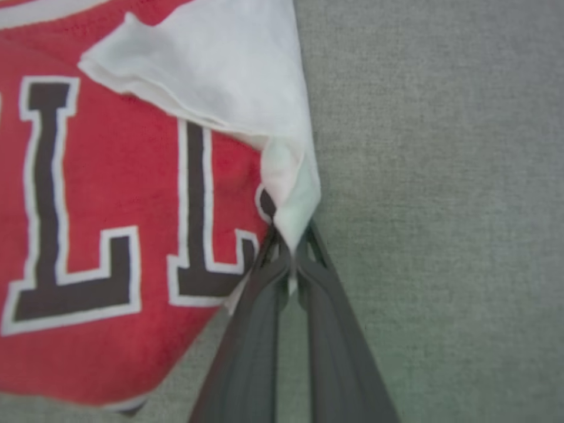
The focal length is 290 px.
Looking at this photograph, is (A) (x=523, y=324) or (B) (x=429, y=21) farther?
(B) (x=429, y=21)

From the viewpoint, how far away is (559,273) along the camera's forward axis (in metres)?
0.114

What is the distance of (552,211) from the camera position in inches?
4.72

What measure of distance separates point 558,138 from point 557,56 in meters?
0.049

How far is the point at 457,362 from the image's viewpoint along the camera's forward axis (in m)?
0.107

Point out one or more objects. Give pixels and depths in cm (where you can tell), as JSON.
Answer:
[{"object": "cushion", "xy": [500, 206], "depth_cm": 12.0}, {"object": "shirt", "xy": [89, 175]}]

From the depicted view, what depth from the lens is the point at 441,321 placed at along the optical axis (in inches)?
4.35

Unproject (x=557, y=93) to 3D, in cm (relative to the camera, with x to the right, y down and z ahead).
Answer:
(13.6, -5.9, 13.3)

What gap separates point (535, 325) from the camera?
0.110 metres

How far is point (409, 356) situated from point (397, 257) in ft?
0.123

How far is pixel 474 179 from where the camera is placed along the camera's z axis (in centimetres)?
12.3

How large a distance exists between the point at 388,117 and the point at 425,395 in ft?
0.373

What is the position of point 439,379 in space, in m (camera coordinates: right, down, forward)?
(0.059, 0.064, 0.106)

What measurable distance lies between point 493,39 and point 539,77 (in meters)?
0.030

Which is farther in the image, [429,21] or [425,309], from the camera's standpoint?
[429,21]

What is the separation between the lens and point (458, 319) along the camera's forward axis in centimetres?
11.0

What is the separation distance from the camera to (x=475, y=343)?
10.9 centimetres
